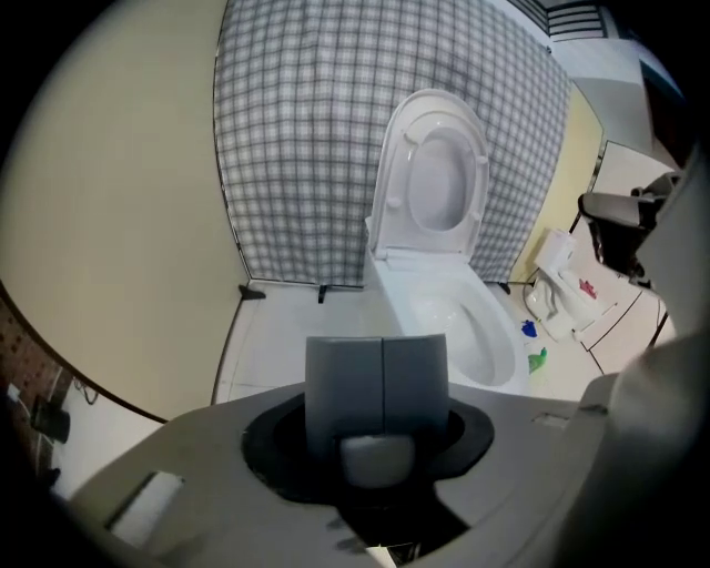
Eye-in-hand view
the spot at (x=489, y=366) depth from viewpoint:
358 millimetres
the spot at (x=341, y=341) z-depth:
72 millimetres
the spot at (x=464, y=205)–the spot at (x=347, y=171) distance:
456 millimetres
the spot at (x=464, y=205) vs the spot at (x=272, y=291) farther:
the spot at (x=272, y=291)
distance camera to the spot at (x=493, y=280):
1135 millimetres
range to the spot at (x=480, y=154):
360 millimetres
